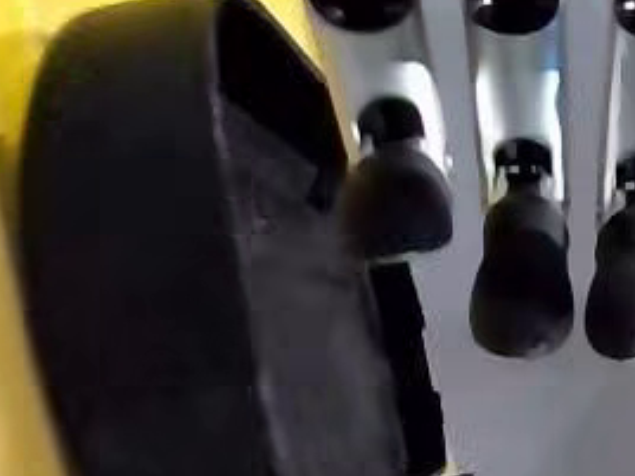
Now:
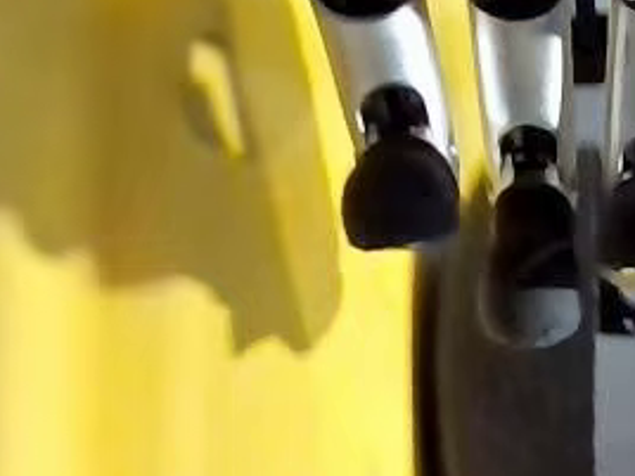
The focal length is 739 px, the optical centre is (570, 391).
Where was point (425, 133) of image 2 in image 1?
on the gripper
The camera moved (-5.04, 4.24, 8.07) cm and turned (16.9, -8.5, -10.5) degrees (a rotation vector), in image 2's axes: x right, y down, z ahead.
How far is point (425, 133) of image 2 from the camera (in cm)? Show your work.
Match in image 1: it moves with the camera, so can't triangulate
Depth ≈ 11.3 cm
